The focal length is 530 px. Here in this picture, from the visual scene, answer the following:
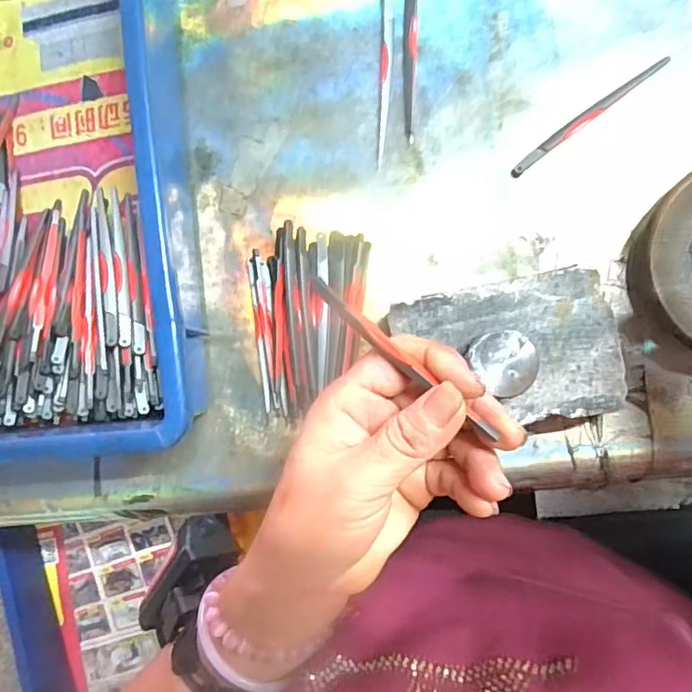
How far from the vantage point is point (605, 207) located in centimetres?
32.2

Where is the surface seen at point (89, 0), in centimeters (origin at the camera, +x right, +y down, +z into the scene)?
(-18.0, -24.2, 38.1)

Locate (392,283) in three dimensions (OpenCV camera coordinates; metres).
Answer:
(0.029, -0.039, 0.339)

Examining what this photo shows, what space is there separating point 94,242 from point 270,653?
0.826 ft

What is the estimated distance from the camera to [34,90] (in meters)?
0.379

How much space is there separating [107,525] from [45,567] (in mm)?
91

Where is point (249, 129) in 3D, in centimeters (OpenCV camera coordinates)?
(-6.5, -14.4, 36.1)

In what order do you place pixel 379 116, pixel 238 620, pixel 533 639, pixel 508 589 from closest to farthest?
pixel 238 620 → pixel 533 639 → pixel 508 589 → pixel 379 116

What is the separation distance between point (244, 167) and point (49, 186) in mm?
144

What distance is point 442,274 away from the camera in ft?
1.096

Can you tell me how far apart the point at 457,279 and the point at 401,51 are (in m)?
0.150

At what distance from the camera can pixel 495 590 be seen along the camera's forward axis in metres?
0.312

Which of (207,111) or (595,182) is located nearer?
(595,182)

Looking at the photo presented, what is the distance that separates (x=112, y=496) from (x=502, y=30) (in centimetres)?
39.5

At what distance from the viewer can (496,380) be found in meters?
0.271

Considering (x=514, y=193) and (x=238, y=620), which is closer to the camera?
(x=238, y=620)

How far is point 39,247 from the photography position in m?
0.350

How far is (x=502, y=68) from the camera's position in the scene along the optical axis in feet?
1.096

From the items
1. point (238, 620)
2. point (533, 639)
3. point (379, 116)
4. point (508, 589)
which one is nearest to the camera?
point (238, 620)

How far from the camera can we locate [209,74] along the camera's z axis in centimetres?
36.6

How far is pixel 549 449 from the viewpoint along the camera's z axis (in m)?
0.321

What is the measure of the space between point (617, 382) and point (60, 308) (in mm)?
328

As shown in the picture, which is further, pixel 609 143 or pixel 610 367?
pixel 609 143
